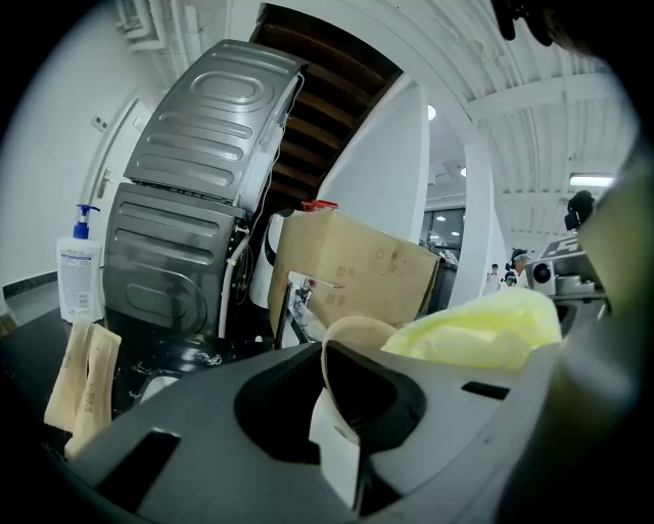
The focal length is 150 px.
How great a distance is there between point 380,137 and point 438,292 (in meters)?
1.594

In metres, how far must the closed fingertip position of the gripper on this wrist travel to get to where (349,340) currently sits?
0.037

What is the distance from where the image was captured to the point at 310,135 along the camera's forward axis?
4.157ft

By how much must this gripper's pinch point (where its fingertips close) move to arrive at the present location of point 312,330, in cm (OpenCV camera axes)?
(-2.7, 3.4, 7.9)

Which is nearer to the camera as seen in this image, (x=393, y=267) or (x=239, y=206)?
(x=393, y=267)

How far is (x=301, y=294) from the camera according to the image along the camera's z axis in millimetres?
261

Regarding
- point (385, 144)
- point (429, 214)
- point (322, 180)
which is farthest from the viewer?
point (429, 214)

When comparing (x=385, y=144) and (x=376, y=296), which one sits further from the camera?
(x=385, y=144)

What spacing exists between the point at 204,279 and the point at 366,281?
51.4 cm

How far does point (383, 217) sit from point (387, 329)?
3.090 feet

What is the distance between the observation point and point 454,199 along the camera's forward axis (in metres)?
3.156

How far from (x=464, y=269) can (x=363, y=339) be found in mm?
1503

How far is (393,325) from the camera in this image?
1.734 ft

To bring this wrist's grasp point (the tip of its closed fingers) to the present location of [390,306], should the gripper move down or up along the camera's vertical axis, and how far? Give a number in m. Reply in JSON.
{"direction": "down", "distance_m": 0.096}

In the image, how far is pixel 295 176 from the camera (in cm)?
169.0

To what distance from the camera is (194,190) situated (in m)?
0.378

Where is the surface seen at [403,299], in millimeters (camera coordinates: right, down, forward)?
(270, 132, 509)

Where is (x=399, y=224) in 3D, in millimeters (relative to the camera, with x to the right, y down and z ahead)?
(418, -218, 836)

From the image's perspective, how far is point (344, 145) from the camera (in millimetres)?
1428

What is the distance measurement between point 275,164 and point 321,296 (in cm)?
180.0

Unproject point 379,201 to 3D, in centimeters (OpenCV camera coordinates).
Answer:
(37.2, -43.3, 102.1)

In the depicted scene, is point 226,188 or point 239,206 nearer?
point 226,188

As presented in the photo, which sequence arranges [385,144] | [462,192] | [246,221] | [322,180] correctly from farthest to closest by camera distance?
[462,192]
[322,180]
[385,144]
[246,221]

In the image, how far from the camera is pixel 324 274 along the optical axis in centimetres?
35.2

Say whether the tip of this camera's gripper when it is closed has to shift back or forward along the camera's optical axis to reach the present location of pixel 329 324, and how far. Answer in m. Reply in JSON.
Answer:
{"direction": "forward", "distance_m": 0.280}

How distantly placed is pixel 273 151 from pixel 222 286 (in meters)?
0.626

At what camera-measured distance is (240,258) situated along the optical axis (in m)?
0.590
